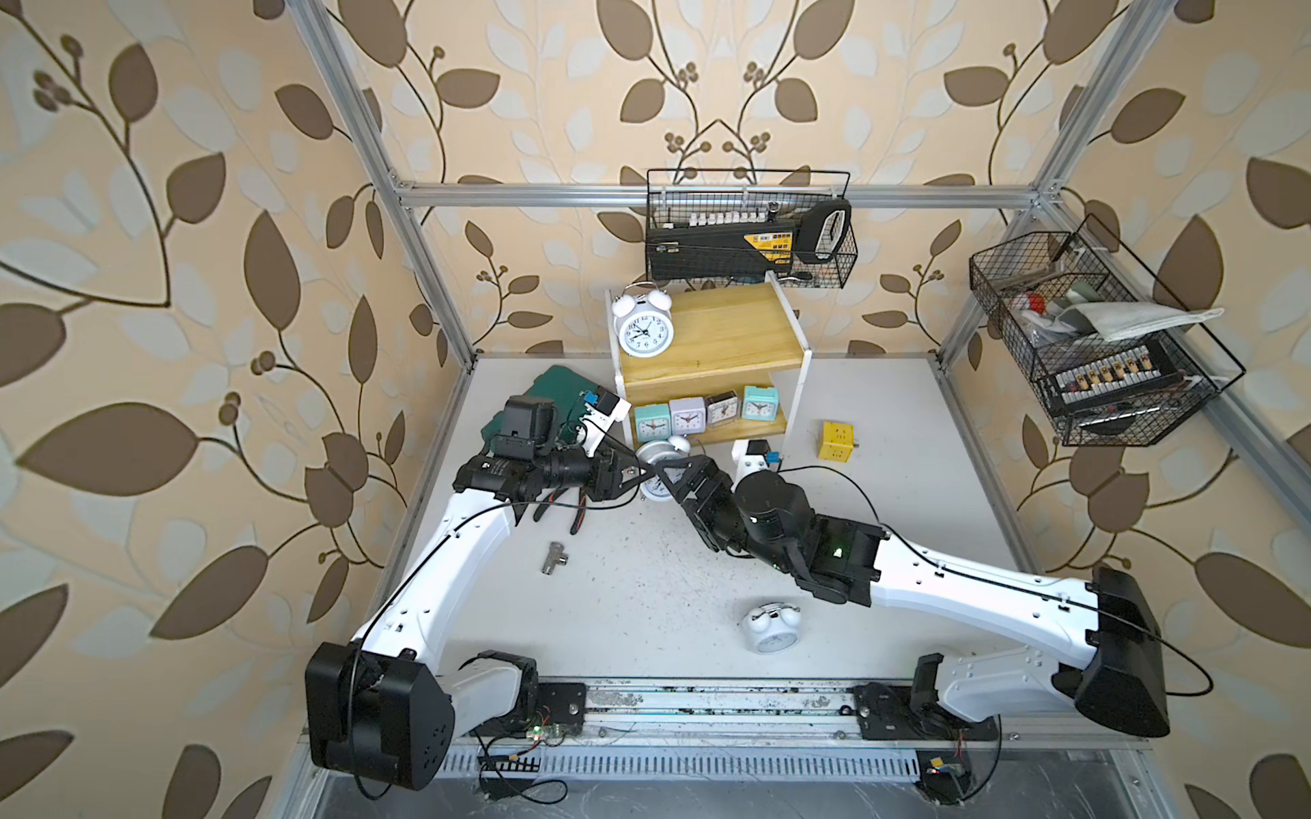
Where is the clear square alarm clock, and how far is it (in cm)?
(721, 409), 87.6 cm
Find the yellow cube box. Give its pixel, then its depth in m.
(837, 439), 1.010 m
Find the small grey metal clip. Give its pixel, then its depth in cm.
(556, 555), 89.9 cm
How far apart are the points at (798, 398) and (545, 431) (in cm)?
41.1
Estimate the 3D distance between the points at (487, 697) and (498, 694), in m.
0.03
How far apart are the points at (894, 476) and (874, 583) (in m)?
0.58
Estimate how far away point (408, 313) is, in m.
1.03
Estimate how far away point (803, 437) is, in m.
1.08
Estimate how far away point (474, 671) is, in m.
0.60
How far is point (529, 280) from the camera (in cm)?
109.8
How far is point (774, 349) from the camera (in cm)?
77.6
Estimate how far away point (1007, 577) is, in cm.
46.4
